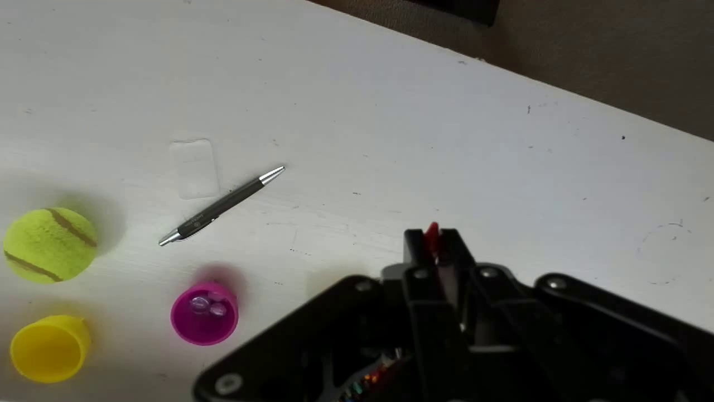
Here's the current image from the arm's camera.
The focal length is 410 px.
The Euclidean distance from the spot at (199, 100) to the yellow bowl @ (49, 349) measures 27.3 cm.
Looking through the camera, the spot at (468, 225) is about 42.8 cm away.
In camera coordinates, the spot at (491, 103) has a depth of 40.2 cm.
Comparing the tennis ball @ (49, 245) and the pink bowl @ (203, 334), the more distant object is the pink bowl.
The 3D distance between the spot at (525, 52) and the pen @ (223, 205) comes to 115.7 cm.
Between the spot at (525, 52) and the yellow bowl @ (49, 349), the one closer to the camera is the yellow bowl @ (49, 349).
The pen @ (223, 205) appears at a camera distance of 38.3 cm.
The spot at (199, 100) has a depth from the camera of 36.6 cm.
